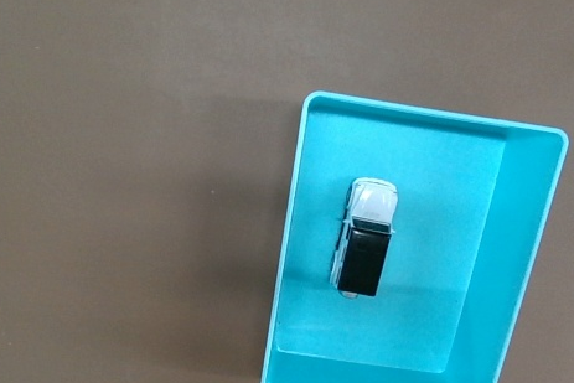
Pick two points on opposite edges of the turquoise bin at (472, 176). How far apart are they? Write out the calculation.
True size ≈ 25.7 cm
Opposite edges: (282, 246), (526, 284)
Size in pixels = sqrt((526 - 282)^2 + (284 - 246)^2) = 247 px
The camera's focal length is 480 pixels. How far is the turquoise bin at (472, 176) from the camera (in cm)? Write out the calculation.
Distance from the camera = focal length * true size / size in pixels = 480 * 25.7 / 247 = 49.9 cm
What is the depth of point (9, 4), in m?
0.49
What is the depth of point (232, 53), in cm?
50.3
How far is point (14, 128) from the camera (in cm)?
52.5
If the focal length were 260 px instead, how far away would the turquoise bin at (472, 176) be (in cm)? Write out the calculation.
Distance from the camera = focal length * true size / size in pixels = 260 * 25.7 / 247 = 27.1 cm
